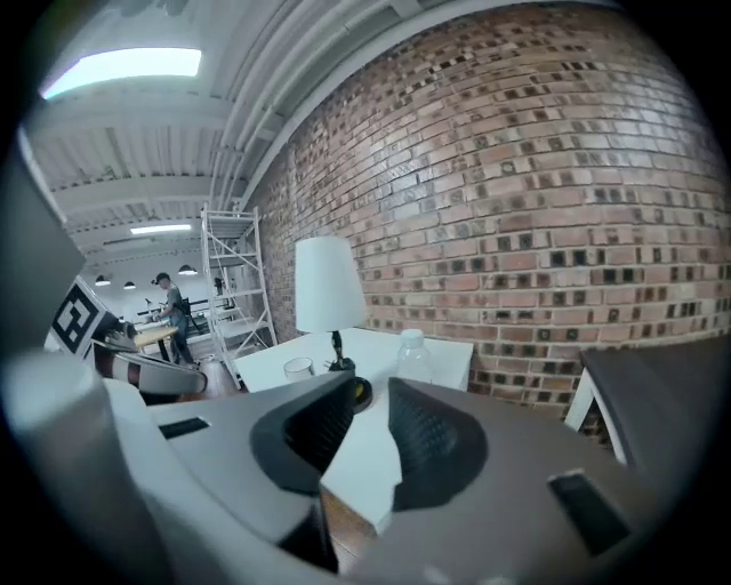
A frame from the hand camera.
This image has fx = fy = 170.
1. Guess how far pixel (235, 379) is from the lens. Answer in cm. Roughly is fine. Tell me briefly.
Relative to the camera, pixel (235, 379) sits at a depth of 152 cm.
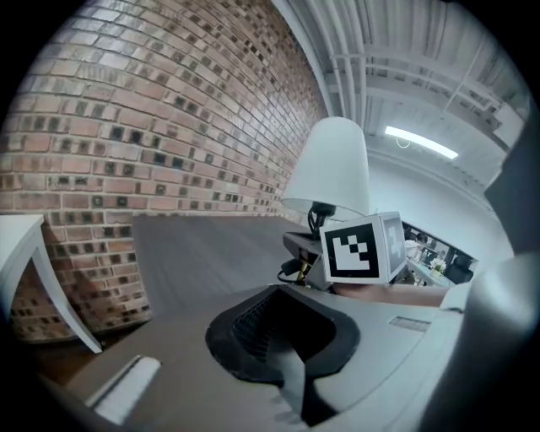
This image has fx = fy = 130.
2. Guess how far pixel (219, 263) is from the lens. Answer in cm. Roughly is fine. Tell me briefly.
Relative to the camera, pixel (219, 263) sits at a depth of 33 cm.
